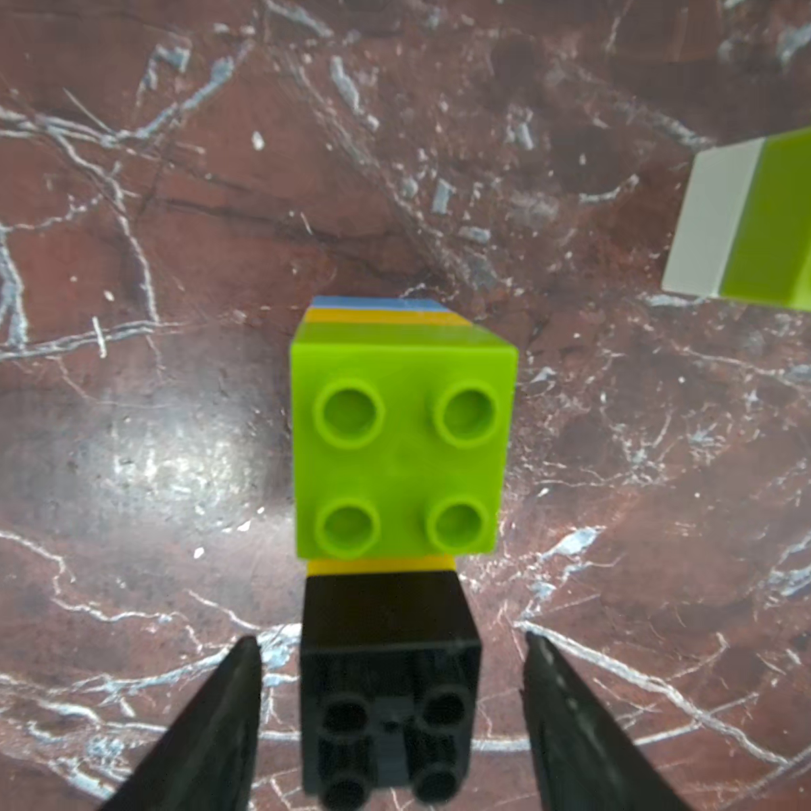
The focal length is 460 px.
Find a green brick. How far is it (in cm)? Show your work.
Pixel: (399, 392)
Endpoints: (292, 440), (507, 440)
Apparent size = 507 - 292 = 215 px
Physical size ≈ 3.0 cm
Distance = focal length × physical size / apparent size = 460 × 3.0 / 215 = 6.4 cm
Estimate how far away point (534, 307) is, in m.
0.122
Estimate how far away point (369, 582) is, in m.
0.090
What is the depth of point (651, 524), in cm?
14.7
